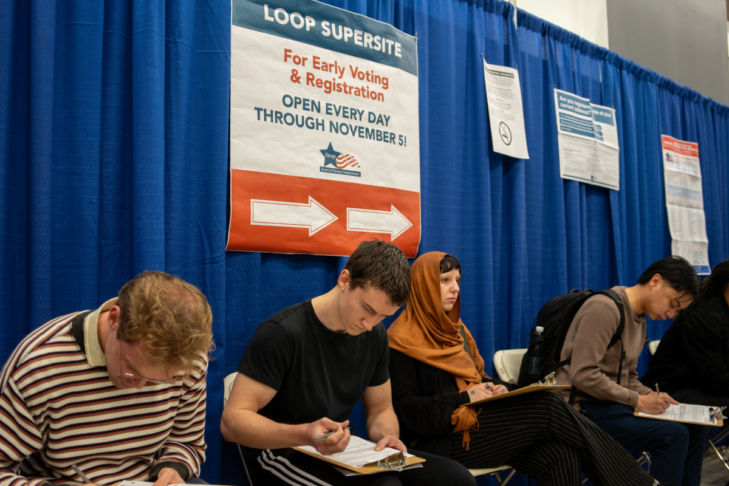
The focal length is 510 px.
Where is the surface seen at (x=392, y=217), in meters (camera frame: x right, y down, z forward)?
(0.14, -0.13, 2.61)

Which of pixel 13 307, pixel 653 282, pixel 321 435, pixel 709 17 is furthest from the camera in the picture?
pixel 709 17

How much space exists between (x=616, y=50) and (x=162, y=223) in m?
4.17

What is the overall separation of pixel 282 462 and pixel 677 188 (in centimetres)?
429

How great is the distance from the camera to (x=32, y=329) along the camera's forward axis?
171cm

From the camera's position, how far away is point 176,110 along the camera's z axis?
2.02 m

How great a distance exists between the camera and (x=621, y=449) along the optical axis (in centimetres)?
208

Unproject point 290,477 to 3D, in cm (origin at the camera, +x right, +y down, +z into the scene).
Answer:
(-23, 75, 163)

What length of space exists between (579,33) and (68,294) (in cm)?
423

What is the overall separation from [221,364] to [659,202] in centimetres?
392

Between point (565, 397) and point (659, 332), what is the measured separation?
86.0 inches

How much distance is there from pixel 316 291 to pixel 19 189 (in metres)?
1.23

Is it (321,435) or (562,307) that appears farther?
(562,307)

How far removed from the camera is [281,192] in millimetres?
2250

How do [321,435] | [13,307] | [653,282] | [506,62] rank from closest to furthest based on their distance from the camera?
[321,435]
[13,307]
[653,282]
[506,62]

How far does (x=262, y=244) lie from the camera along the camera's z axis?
221 centimetres

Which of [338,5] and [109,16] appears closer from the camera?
[109,16]

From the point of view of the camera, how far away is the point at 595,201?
3.89m

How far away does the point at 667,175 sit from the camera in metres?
4.39

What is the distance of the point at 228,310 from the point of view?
2166mm

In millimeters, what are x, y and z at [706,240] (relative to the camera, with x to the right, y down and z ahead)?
(3137, -25, 4688)

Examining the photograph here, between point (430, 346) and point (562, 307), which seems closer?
point (430, 346)

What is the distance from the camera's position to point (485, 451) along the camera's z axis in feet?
6.82
